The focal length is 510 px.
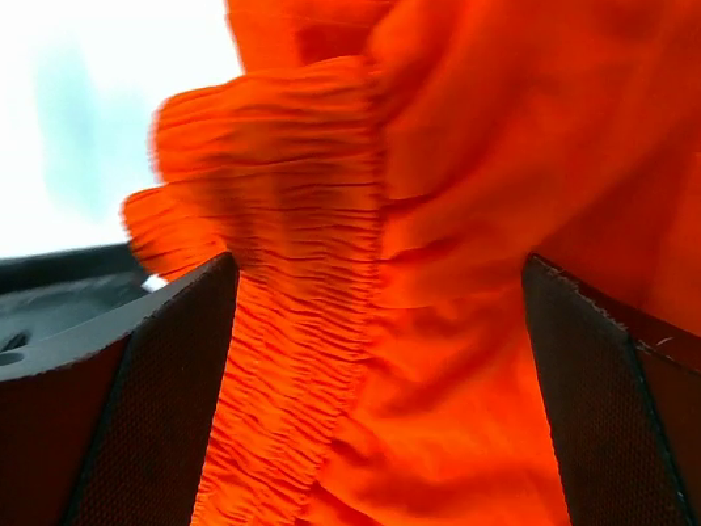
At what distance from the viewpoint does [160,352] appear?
0.10m

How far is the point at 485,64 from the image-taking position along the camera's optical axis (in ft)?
0.42

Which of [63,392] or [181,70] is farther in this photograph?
[181,70]

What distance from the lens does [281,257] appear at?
16.5 cm

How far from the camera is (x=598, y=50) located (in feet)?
0.39

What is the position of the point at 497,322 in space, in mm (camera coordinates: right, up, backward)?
(44, -18, -151)

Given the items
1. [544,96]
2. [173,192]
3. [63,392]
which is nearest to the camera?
[63,392]

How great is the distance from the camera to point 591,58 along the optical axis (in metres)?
0.12

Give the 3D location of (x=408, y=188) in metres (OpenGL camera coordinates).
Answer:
(0.016, 0.021, -0.145)

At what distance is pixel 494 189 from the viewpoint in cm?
13.7

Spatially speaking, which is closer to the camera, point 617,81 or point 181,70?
point 617,81

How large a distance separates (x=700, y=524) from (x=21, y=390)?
9.2cm

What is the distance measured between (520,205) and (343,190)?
0.05 metres

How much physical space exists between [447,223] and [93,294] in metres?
0.12

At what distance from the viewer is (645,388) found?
7.9 centimetres

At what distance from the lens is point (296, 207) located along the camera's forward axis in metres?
0.16

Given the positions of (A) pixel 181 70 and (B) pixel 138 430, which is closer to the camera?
(B) pixel 138 430

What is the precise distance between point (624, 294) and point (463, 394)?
5.6 centimetres

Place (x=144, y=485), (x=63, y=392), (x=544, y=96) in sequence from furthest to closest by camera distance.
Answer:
(x=544, y=96) → (x=144, y=485) → (x=63, y=392)

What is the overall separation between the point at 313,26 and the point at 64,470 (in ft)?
0.44

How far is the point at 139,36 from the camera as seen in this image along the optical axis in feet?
0.71

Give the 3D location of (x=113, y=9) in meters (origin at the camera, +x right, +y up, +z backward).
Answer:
(-0.101, 0.108, -0.219)

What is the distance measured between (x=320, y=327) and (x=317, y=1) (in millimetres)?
101
